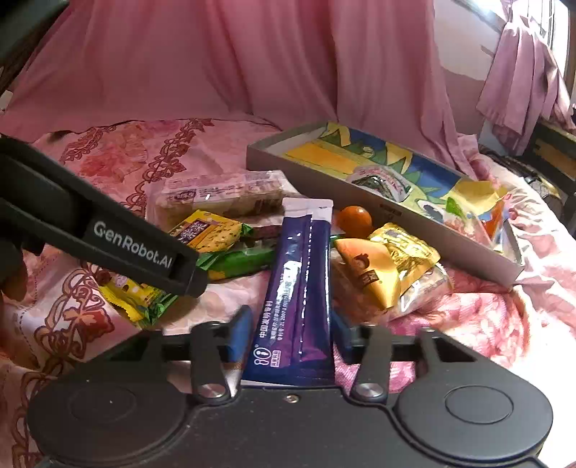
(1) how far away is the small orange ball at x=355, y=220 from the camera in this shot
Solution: 24.7 cm
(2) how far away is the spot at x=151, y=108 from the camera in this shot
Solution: 43.9 cm
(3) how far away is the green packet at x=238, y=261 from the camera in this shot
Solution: 19.2 cm
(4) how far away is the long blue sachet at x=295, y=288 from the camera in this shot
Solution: 14.1 cm
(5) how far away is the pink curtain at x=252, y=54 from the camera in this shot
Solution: 45.4 cm
